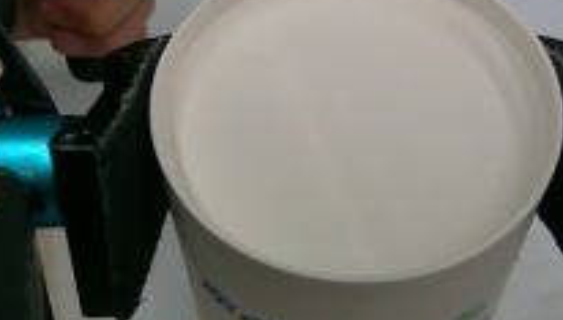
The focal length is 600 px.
Camera-to-spot at pixel x=304, y=195 range? Answer in a sentence. The spot at pixel x=304, y=195 has a depth from the camera of 7.7 centimetres.
Camera-to-spot at pixel x=66, y=299 range? Answer in a sentence. The spot at pixel x=66, y=299 has a depth from the camera of 25.9 centimetres.
Camera-to-paper cup at pixel x=356, y=195 range? Answer in a sentence. The paper cup at pixel x=356, y=195 has a depth from the camera of 7.7 centimetres.
Camera-to-spot at pixel x=367, y=69 range? Answer in a sentence. The spot at pixel x=367, y=69 has a depth from the camera of 8.6 centimetres.
Camera-to-spot at pixel x=414, y=50 range? Answer in a sentence. The spot at pixel x=414, y=50 has a depth from the camera of 8.7 centimetres.
Camera-to-spot at pixel x=370, y=45 range? Answer in a sentence. The spot at pixel x=370, y=45 has a depth from the camera of 8.8 centimetres.
